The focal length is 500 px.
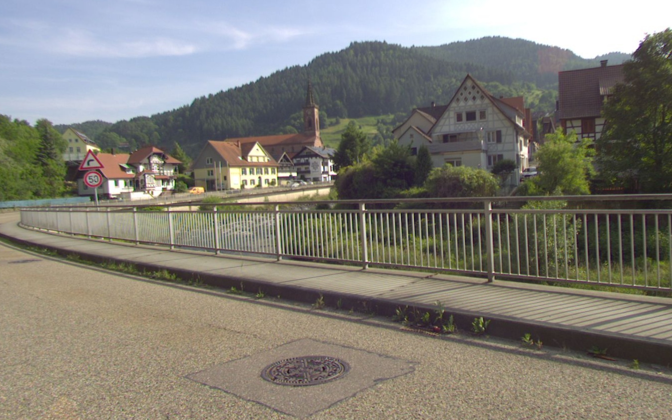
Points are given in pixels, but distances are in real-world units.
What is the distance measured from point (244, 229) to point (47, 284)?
3742 mm

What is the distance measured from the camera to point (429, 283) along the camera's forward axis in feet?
98.8

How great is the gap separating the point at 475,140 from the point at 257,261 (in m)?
46.8

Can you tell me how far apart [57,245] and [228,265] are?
31.4 feet

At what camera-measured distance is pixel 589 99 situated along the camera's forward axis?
175ft

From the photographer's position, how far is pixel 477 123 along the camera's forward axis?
2224 inches

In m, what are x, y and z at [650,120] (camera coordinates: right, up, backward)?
(19.82, 5.47, -30.14)

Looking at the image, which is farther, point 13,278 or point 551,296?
point 551,296

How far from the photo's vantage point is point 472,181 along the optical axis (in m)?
41.7

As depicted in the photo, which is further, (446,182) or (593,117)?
(593,117)

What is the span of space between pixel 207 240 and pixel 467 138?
4909 cm

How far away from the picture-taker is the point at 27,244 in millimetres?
19321

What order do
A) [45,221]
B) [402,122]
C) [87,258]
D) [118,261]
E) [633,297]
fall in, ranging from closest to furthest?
1. [118,261]
2. [87,258]
3. [633,297]
4. [45,221]
5. [402,122]

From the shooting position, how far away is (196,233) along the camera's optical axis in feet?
41.8

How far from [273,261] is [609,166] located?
32.2 metres

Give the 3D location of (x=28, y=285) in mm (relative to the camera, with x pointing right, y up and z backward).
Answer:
(-5432, -1300, -9271)

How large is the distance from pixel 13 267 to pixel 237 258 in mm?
5795

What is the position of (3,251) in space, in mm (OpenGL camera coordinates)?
(-10615, -1285, -16742)

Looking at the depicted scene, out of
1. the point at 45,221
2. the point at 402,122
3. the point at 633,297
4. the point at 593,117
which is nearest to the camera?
the point at 633,297

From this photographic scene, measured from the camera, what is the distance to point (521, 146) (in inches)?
2429

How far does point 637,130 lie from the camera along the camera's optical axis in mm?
30473

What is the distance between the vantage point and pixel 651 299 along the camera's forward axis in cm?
2260

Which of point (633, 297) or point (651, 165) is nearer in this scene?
point (633, 297)
